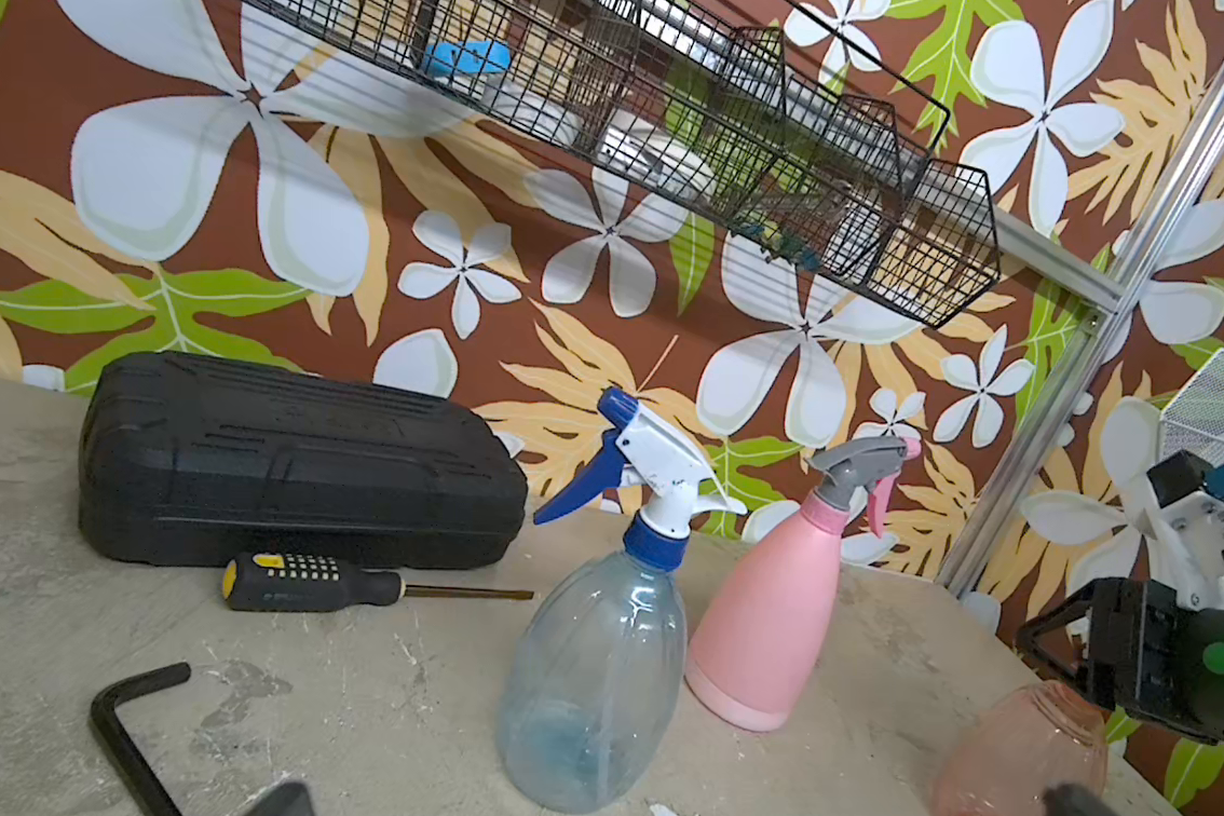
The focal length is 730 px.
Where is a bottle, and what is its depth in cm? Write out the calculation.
Location: (760, 638)
Opposite edges: (722, 717), (857, 440)
Apparent span = √((857 − 722)² + (717 − 440)²) = 308 px
True span ≈ 19.4 cm
Distance from the camera = focal length × true span ÷ apparent span = 730 × 19.4 ÷ 308 = 46.0 cm
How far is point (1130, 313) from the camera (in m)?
0.86
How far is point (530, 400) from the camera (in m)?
0.66
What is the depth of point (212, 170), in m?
0.51
